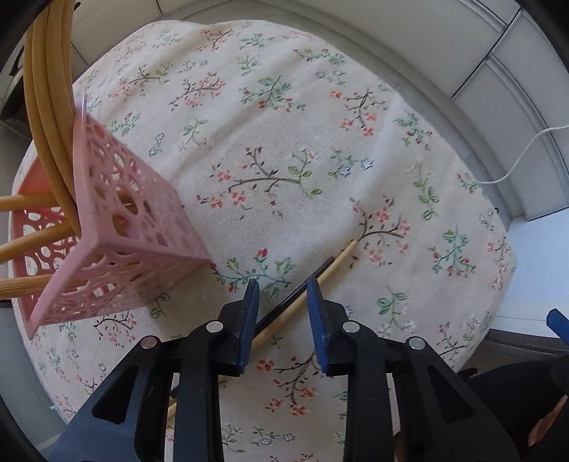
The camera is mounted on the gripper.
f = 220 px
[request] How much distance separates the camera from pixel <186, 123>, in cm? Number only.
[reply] 15.5
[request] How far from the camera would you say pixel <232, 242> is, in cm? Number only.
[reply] 13.9
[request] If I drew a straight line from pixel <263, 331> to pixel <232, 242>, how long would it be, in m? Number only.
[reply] 0.060
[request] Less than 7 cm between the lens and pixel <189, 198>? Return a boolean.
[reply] false
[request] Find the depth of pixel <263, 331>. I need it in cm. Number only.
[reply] 12.8
